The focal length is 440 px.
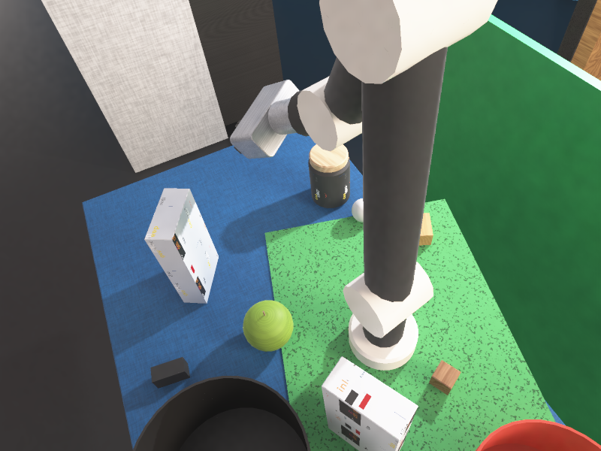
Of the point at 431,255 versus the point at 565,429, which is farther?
the point at 431,255

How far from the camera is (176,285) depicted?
2.246 ft

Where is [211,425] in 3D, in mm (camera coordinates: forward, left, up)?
(602, 121, -272)

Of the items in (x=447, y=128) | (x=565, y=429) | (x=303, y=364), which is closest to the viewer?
(x=565, y=429)

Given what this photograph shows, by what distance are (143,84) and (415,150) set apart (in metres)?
1.71

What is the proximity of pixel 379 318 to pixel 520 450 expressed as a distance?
25.6 centimetres

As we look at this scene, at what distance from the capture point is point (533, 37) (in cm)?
246.3

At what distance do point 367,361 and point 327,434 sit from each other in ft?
0.36

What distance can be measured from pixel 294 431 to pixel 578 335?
76.0 cm

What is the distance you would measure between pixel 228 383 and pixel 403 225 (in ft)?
0.98

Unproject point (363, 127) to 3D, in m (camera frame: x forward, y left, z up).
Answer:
(0.352, -0.050, 0.078)

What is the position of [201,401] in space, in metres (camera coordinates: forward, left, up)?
(0.562, 0.125, -0.223)

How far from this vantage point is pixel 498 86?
3.030 ft

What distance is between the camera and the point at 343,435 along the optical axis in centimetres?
56.1

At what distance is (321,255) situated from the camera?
760 millimetres

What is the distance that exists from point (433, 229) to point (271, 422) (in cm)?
41.3

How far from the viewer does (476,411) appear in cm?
58.6

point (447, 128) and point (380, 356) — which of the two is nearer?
point (380, 356)

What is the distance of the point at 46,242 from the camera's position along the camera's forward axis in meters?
1.87

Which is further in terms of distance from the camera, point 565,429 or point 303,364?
point 303,364

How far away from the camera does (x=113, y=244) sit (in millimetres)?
820

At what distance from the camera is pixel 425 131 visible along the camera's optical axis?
32.9 centimetres

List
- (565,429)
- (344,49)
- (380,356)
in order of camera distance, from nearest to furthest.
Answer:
(344,49), (565,429), (380,356)
